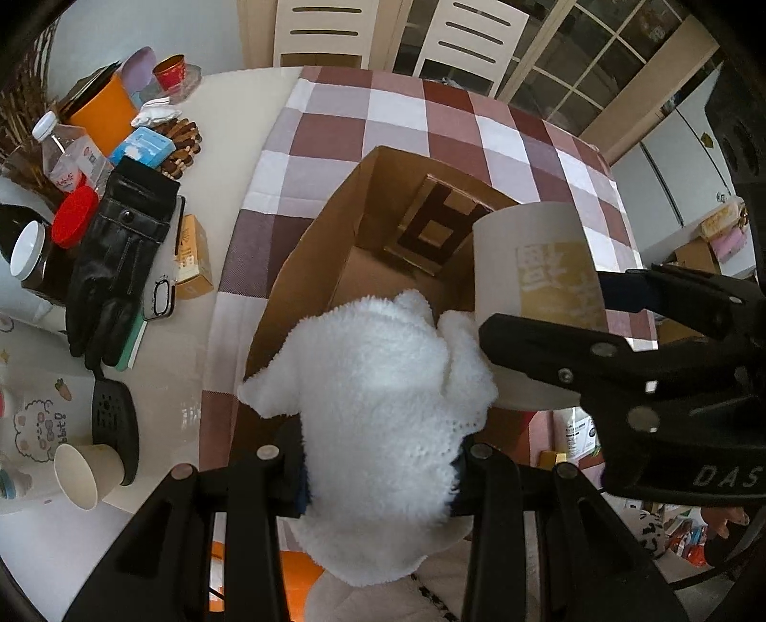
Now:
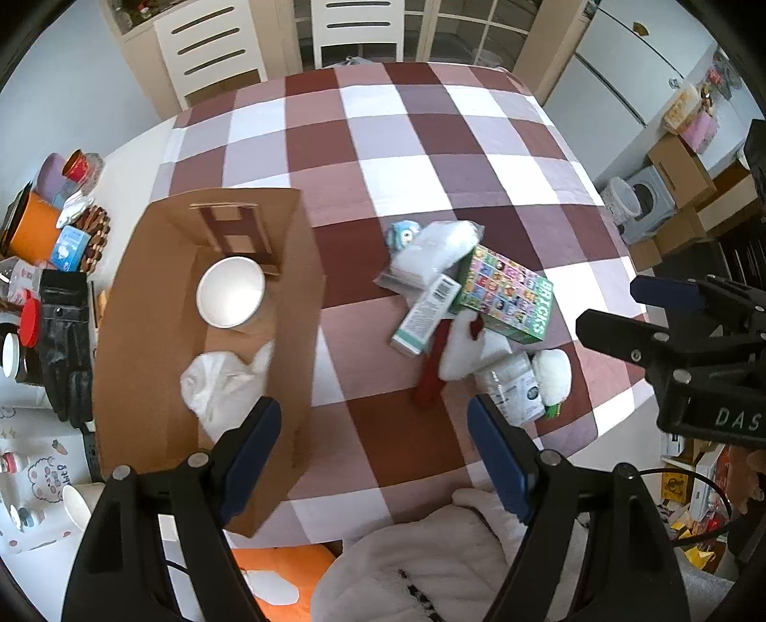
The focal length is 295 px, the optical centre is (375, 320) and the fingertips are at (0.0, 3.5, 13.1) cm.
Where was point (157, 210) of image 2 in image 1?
[376, 157]
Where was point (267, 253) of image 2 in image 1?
[451, 253]
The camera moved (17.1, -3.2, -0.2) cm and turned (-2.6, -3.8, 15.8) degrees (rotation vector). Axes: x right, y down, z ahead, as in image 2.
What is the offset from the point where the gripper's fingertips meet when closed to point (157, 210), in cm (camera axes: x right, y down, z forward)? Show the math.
Match in image 1: (376, 157)
Lens distortion: too large to triangulate
Estimated depth ≈ 19.1 cm
Right of the camera ≈ -18.9 cm
Down from the camera ≈ -9.6 cm
From the fingertips = (right, down, depth) - fingertips = (-18.9, -9.6, 19.1) - (0.0, 3.5, 13.1) = (-18.9, -13.1, 6.0) cm
Between the fingers? no
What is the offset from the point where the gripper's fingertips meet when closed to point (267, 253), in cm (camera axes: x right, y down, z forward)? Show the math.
Match in image 1: (451, 253)
Lens distortion: small
Corrected for the turn = (451, 253) rotated by (2.6, 3.8, -15.8) degrees = (449, 216)
Shift in x = 449 - 267 = 182 px
Pixels from centre = 449 - 375 = 74 px
Depth = (focal length · move right - pixels from centre · move ahead) / shift = (295 · 17.1 - 74 · (-0.2)) / 182 = (5044.5 - (-14.8)) / 182 = 5059.3 / 182 = 27.8 cm
Right of the camera ≈ -10.8 cm
Down from the camera ≈ -6.8 cm
From the fingertips = (right, down, depth) - fingertips = (-10.8, -6.8, 27.8) - (0.0, 3.5, 13.1) = (-10.8, -10.3, 14.7) cm
Between the fingers? no
